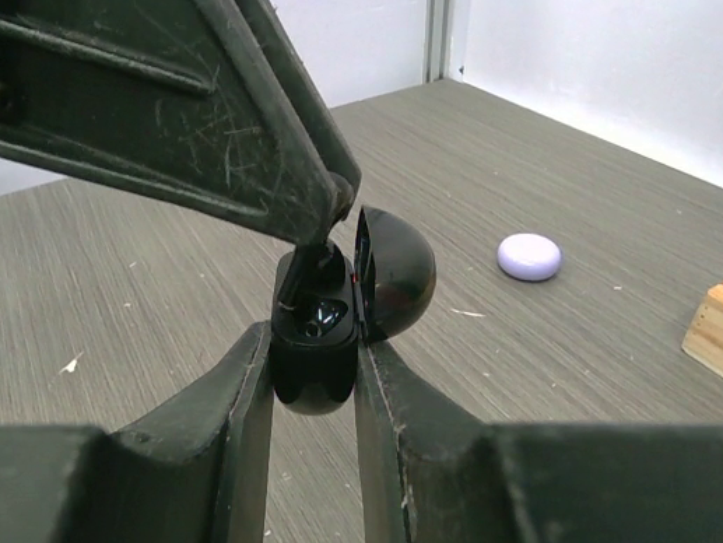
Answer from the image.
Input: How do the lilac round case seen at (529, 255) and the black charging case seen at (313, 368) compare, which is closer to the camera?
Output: The black charging case, it seems.
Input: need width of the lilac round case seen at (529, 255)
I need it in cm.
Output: Looks like 5.0 cm.
